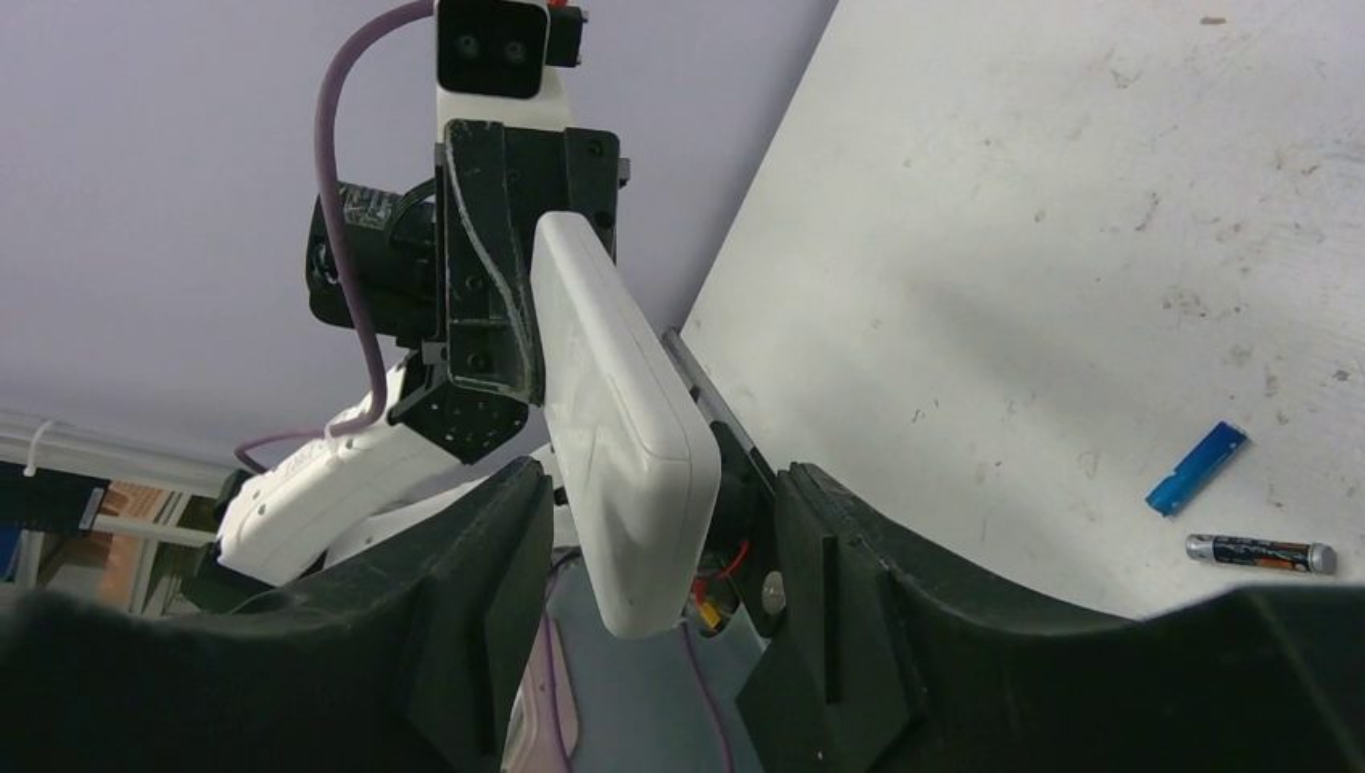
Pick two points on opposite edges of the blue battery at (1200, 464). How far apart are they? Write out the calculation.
Actual size ≈ 4.2 cm
Edges: (1156, 509), (1237, 428)
Apparent size = √((1237 - 1156)² + (509 - 428)²) = 115 px
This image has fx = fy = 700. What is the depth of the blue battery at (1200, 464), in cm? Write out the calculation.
Depth = focal length × actual size / apparent size = 700 × 4.2 / 115 = 25.6 cm
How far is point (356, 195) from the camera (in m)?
0.328
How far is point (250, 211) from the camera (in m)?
0.613
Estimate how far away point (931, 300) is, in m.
0.439
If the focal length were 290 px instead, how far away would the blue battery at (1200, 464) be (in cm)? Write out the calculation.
Depth = focal length × actual size / apparent size = 290 × 4.2 / 115 = 10.6 cm
